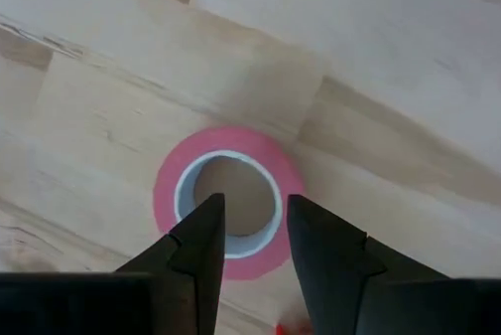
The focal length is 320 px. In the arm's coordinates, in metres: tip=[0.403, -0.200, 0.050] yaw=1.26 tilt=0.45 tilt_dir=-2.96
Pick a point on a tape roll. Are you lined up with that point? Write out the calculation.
Tape roll: at (257, 251)
Spot straight below the gripper: (270, 204)
Error right in the image ≈ -0.003 m
Error up in the image ≈ -0.016 m
Image right, in the arm's axes = (cos(yaw), sin(yaw)) = (cos(1.26), sin(1.26)) = (0.306, 0.952)
Image up, in the arm's axes = (-sin(yaw), cos(yaw)) = (-0.952, 0.306)
Move = error right · image right + error up · image up = -0.003 · (0.306, 0.952) + (-0.016) · (-0.952, 0.306) = (0.014, -0.008) m
Goal = tip + move = (0.403, -0.200) + (0.014, -0.008) = (0.417, -0.208) m
Distance to move = √(0.014² + (-0.008)²) = 0.016 m
Lined up (within 0.02 m)? 0.016 < 0.02, so yes
